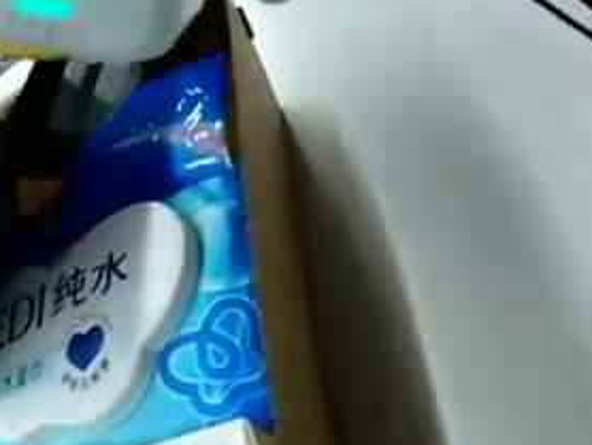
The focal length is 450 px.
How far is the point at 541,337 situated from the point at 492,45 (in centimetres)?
20.3

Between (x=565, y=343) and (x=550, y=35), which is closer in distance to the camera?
(x=565, y=343)

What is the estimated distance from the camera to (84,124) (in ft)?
0.589

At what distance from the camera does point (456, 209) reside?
0.191 m

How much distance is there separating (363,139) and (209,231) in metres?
0.109

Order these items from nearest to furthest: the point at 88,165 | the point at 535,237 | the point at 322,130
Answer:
the point at 535,237 < the point at 88,165 < the point at 322,130

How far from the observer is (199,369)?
0.132 meters

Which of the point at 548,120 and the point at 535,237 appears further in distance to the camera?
the point at 548,120

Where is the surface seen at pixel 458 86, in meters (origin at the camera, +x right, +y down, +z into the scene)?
(0.091, -0.084, 0.243)

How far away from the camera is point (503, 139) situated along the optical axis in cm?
21.0

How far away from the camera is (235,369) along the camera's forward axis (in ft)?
0.422

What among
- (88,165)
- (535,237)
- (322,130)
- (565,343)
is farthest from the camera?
(322,130)

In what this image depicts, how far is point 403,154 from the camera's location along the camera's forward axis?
220mm

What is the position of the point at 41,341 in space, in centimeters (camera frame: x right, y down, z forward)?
(-9.7, 3.9, 14.7)

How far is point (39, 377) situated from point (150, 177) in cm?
9.3

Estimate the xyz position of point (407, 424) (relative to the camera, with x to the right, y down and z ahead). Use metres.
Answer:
(0.039, 0.070, 0.142)

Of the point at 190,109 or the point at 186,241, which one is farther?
the point at 190,109

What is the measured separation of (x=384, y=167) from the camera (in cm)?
21.8

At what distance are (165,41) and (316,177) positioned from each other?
15.1 cm

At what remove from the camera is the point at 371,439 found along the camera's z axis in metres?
0.142

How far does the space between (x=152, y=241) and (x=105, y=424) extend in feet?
0.213

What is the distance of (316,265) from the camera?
0.195 meters

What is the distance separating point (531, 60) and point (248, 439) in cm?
26.6
